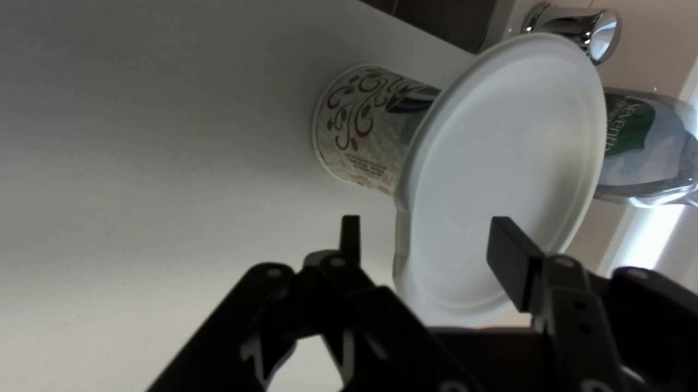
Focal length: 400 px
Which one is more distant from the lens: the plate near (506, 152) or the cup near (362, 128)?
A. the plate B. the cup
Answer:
B.
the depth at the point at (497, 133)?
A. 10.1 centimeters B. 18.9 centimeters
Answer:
B.
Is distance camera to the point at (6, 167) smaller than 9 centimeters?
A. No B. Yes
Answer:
A.
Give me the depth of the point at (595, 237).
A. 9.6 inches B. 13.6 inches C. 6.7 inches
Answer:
B.
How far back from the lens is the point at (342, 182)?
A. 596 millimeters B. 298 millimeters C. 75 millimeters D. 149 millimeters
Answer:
B.
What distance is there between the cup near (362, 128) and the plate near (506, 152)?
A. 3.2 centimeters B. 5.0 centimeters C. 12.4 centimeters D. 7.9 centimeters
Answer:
D.
